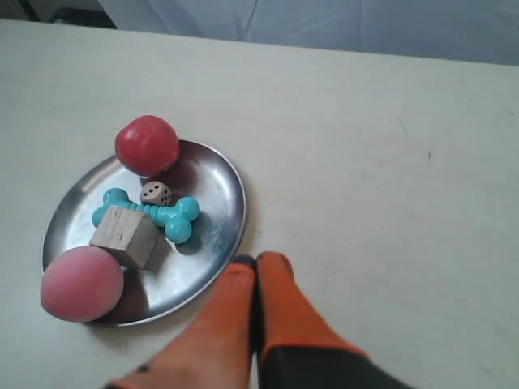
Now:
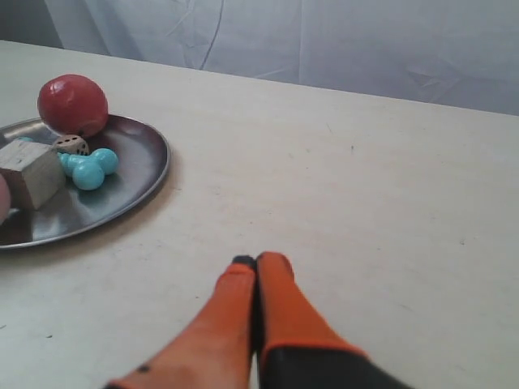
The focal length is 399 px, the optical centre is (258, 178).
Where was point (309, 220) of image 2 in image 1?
[389, 266]
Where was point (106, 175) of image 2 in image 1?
[192, 222]
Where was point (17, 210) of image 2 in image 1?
[126, 268]
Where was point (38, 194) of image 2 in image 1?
[141, 257]
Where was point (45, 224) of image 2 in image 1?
[154, 285]
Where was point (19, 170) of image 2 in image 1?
[124, 249]
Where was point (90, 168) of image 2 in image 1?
[179, 226]
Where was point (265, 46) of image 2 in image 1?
out of view
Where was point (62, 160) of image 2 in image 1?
[152, 213]
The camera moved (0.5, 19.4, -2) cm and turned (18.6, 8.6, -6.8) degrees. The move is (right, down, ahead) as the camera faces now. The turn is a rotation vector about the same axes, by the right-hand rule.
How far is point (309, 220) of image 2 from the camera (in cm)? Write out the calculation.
Same point in image 1: (389, 266)
Lens distortion: small
With the camera's turn undone = (389, 266) rotated by (-18.6, -8.6, 6.8) degrees = (318, 425)
Disparity in y = 425 − 220 = 205 px
Pixels from centre = 425 − 178 = 247 px
Depth = (focal length × move down − pixels from centre × move ahead) / disparity = (399 × 19.4 − 247 × (-2)) / 205 = (7740.6 − (-494)) / 205 = 8234.6 / 205 = 40.2 cm
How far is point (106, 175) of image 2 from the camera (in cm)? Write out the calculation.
Same point in image 1: (192, 222)
Lens distortion: small
With the camera's turn undone = (192, 222) rotated by (-18.6, -8.6, 6.8) degrees = (105, 354)
Disparity in y = 354 − 175 = 179 px
Pixels from centre = 354 − 178 = 176 px
Depth = (focal length × move down − pixels from centre × move ahead) / disparity = (399 × 19.4 − 176 × (-2)) / 179 = (7740.6 − (-352)) / 179 = 8092.6 / 179 = 45.2 cm
